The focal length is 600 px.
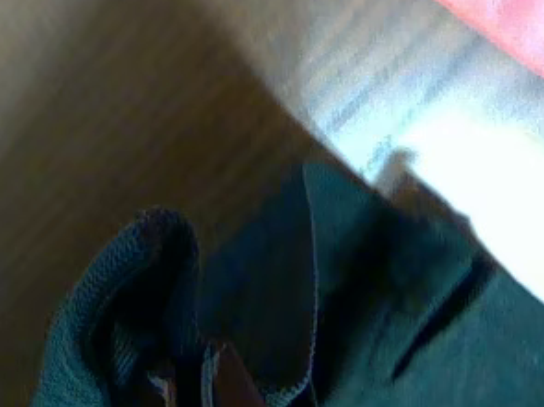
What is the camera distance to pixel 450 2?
0.556 feet

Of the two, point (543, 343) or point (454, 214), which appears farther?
point (543, 343)

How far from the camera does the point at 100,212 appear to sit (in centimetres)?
20.2

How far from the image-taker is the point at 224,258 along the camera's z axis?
20.7 centimetres

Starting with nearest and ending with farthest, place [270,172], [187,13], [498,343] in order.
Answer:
[187,13] → [270,172] → [498,343]

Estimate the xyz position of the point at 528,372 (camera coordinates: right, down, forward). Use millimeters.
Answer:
(89, 59, 229)

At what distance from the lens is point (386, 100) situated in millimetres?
184

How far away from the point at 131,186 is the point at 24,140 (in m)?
0.039

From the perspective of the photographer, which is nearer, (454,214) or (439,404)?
(454,214)

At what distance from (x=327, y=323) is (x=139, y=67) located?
0.359 ft

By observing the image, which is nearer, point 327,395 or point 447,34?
point 447,34

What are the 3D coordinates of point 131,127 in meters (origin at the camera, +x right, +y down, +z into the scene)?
(-0.045, -0.024, 0.188)

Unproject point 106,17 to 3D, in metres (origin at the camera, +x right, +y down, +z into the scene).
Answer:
(-0.050, -0.056, 0.171)

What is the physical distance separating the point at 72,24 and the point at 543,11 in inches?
5.23

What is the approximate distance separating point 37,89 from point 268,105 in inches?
2.89

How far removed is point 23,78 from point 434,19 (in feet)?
0.409

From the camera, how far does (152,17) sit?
0.171 m

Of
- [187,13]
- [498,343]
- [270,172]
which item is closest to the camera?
[187,13]

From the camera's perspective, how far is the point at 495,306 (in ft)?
0.706

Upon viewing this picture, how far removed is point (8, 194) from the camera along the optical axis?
0.652 feet

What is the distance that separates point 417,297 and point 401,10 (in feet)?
0.311

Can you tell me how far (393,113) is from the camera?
18.6cm

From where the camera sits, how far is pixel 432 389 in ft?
0.758
